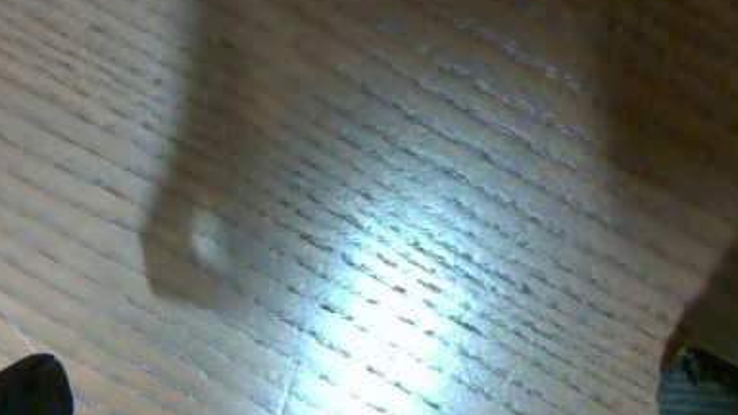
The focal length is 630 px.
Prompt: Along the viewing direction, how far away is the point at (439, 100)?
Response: The camera is 8.7 centimeters from the point at (439, 100).

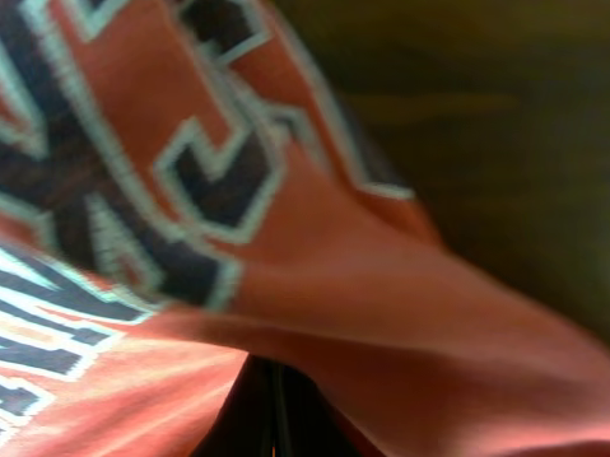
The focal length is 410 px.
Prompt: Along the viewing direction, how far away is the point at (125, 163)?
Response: The camera is 8.1 centimeters from the point at (125, 163).

